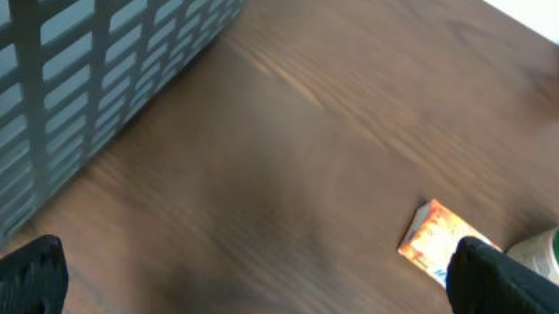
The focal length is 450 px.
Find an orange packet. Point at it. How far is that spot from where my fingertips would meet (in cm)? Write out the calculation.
Where the fingertips would meet: pixel (250, 261), depth ≈ 9.5 cm
Orange packet: pixel (438, 228), depth ≈ 36.7 cm
Ahead = object depth - fingertip depth = 36.7 - 9.5 = 27.2 cm
Right of the fingertips ≈ 15.0 cm
Down from the fingertips ≈ 6.9 cm
Total distance = sqrt(ahead^2 + right^2 + down^2) = sqrt(27.2^2 + 15.0^2 + 6.9^2) = 31.8 cm
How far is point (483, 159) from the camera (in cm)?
46.6
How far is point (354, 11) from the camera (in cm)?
54.2
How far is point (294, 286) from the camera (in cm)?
34.1
